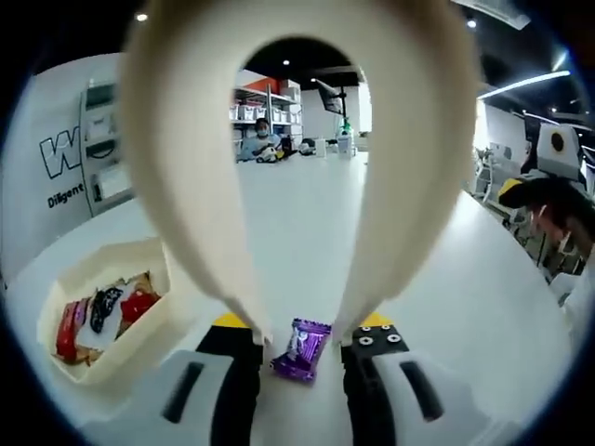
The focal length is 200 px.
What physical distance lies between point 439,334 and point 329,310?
0.295 ft

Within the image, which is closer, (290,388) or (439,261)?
(290,388)

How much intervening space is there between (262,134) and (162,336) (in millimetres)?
2429

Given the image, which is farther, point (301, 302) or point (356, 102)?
point (356, 102)

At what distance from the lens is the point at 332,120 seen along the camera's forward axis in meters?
4.432

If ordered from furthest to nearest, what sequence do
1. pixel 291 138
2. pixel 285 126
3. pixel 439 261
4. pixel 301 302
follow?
pixel 285 126, pixel 291 138, pixel 439 261, pixel 301 302

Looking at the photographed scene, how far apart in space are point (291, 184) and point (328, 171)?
224 mm

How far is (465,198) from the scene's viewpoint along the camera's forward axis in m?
0.379

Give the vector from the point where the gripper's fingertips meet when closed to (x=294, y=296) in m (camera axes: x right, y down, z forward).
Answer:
(-0.004, 0.011, 0.032)

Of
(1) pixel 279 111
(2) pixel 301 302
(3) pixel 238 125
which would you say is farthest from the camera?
(1) pixel 279 111

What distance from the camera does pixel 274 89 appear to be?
382.2 centimetres

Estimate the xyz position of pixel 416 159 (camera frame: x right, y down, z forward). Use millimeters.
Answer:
(28, -16, 41)

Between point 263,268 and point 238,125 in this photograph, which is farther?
point 238,125

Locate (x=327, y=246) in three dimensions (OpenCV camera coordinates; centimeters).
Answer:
(3.0, 2.8, 22.8)

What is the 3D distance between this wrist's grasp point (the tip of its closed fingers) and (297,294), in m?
0.037

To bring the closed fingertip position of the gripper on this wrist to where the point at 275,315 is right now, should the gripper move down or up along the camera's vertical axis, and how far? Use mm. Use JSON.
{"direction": "down", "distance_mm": 20}

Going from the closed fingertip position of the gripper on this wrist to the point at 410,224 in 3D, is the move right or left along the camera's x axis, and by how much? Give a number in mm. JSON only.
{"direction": "right", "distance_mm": 29}

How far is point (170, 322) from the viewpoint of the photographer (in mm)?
118

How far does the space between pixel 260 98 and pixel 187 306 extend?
3796mm

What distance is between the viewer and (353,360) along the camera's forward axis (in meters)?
0.060

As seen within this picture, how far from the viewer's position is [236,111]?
7.874ft

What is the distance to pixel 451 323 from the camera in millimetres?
105

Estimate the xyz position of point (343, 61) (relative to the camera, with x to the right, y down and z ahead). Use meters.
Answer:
(0.960, -3.717, 3.318)

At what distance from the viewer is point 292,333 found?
0.390 feet

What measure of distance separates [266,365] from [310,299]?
68mm

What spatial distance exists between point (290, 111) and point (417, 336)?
449.4cm

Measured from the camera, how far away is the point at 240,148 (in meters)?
2.646
